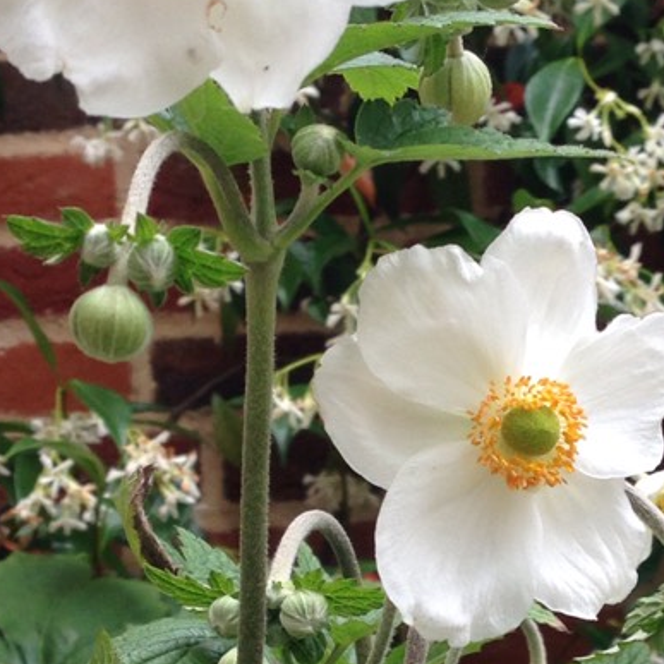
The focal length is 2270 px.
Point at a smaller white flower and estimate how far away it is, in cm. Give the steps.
Position in the image: (503, 426)
Edge pixels: (500, 632), (517, 217)
Span in the image = sqrt((517 - 500)^2 + (632 - 217)^2) = 415 px
Real span ≈ 6.0 cm
Distance from the camera = focal length * real span / span in the image = 2270 * 6.0 / 415 = 32.8 cm
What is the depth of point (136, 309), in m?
0.295
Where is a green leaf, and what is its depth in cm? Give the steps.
Position in the image: (441, 138)
Edge pixels: (356, 129), (601, 155)
Span in the image = sqrt((601 - 356)^2 + (155 - 129)^2) = 246 px
Real span ≈ 3.4 cm
Distance from the camera = focal length * real span / span in the image = 2270 * 3.4 / 246 = 31.4 cm
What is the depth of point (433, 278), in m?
0.325
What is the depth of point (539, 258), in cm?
33.1
